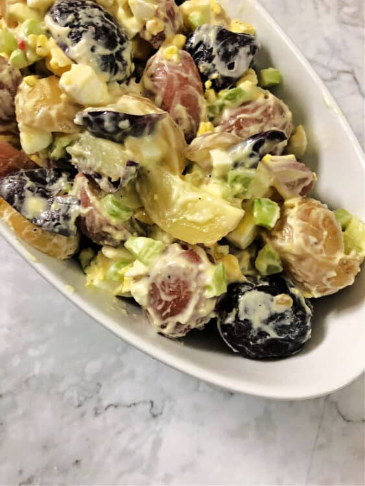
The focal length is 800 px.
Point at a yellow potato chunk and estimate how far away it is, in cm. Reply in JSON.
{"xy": [185, 208], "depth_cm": 28.7}
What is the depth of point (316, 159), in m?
0.33
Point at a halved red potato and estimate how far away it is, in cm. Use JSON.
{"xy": [177, 291], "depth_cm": 28.7}
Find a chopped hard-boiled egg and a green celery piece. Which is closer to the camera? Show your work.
Chopped hard-boiled egg: at (84, 85), depth ≈ 28.3 cm
Green celery piece: at (229, 100), depth ≈ 31.2 cm
Depths: 28.3 < 31.2
Answer: chopped hard-boiled egg
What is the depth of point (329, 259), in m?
0.30
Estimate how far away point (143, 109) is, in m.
0.29
